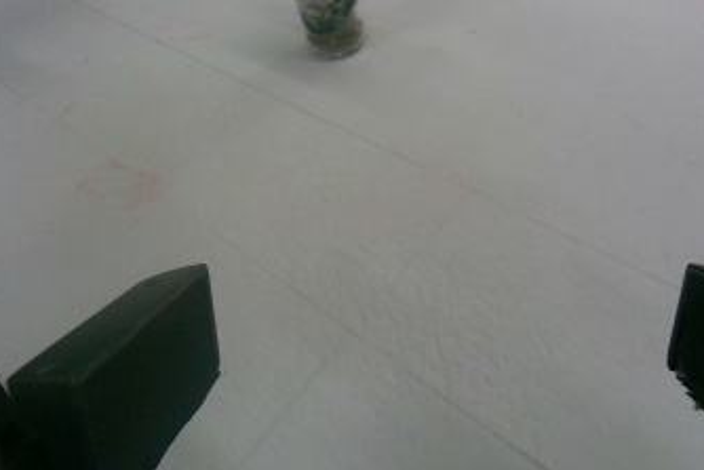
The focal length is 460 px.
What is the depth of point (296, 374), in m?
0.188
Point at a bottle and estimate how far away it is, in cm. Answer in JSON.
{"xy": [334, 26], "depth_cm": 28.3}
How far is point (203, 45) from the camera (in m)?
0.328
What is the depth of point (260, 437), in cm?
17.6
